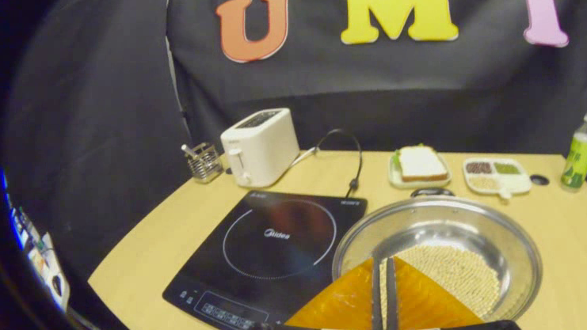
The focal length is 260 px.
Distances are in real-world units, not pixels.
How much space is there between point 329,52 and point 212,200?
0.60m

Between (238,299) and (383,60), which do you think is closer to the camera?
(238,299)

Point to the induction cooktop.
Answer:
(265, 251)

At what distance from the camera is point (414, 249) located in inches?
13.80

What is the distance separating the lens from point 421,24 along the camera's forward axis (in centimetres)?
58.9

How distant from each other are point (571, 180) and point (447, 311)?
57.6cm

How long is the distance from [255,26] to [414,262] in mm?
881

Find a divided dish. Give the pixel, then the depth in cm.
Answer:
(497, 172), 46.1 cm

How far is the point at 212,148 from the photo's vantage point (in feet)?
2.52

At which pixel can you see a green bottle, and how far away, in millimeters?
[580,152], 268 millimeters

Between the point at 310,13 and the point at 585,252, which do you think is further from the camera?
the point at 310,13

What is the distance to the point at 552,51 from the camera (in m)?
0.40

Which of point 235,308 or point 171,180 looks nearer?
point 235,308

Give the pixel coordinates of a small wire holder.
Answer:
(203, 161)

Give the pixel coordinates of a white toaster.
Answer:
(259, 146)

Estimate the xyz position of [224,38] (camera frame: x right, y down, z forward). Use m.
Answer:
(-0.285, -0.492, 0.791)

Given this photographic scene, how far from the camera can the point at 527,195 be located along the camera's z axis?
1.210 feet

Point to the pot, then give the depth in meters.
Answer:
(497,242), 0.278 meters

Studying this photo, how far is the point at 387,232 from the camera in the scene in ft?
1.20

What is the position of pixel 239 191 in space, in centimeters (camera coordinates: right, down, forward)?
(-14.5, 7.8, 66.1)

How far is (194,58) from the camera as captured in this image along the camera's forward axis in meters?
0.84

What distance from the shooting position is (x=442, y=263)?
1.016 feet

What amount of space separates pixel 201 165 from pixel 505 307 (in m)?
0.78
